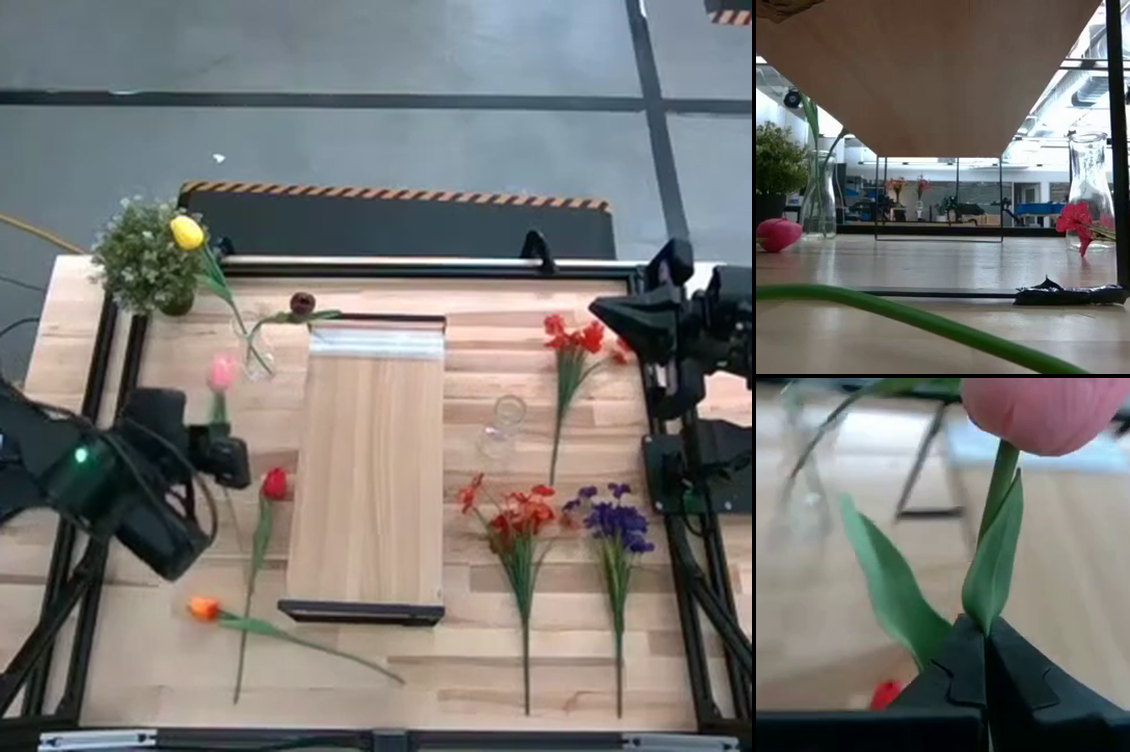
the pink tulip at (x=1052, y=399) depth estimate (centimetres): 8.4
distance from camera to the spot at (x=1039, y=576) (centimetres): 27.2
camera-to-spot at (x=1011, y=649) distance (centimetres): 8.1
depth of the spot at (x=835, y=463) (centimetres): 43.1
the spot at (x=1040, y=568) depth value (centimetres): 27.5
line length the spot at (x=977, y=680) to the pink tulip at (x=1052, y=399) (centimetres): 6.3
